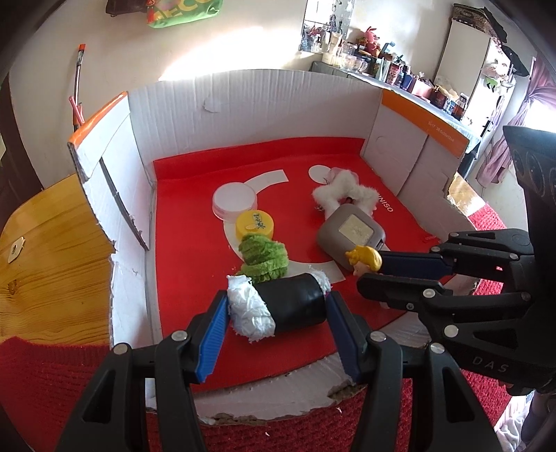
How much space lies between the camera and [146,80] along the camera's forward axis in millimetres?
682

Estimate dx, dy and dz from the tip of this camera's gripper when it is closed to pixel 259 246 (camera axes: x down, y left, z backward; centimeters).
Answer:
(-3.1, 1.2, -0.5)

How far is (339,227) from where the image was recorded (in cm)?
15.8

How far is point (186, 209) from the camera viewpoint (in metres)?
0.180

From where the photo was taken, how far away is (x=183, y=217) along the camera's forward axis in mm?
174

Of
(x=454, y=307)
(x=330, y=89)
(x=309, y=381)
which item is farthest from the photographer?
(x=330, y=89)

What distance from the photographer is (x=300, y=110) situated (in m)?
0.196

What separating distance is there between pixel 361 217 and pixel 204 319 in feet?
0.454

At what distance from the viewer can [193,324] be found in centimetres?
8.7

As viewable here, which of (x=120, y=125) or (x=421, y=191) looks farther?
(x=421, y=191)

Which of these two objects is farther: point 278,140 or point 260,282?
point 278,140

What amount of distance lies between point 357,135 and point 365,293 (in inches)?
8.25

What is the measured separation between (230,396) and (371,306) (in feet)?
0.367

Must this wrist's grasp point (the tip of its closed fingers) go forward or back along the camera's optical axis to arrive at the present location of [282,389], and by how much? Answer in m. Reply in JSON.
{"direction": "back", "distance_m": 0.039}

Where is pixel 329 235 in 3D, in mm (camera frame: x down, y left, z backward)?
(-4, -38, -155)

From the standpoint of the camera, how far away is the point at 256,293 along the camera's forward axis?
113 mm

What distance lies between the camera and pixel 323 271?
0.157 meters

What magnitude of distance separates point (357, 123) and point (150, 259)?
0.880ft

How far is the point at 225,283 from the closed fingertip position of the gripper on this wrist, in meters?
0.039

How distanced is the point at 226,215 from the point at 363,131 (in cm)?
20.6

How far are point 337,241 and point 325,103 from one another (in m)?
0.158

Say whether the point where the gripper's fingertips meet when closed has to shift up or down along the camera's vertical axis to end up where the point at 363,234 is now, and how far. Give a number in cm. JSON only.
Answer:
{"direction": "up", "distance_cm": 4.0}

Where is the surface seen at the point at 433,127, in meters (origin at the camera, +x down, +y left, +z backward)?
(-0.113, -0.154, -0.147)

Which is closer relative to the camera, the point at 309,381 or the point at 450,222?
the point at 309,381

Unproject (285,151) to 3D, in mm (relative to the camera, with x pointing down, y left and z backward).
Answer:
(-102, -8, -228)

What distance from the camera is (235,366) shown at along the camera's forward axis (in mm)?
107

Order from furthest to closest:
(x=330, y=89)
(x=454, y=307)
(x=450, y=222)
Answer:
(x=330, y=89) → (x=450, y=222) → (x=454, y=307)
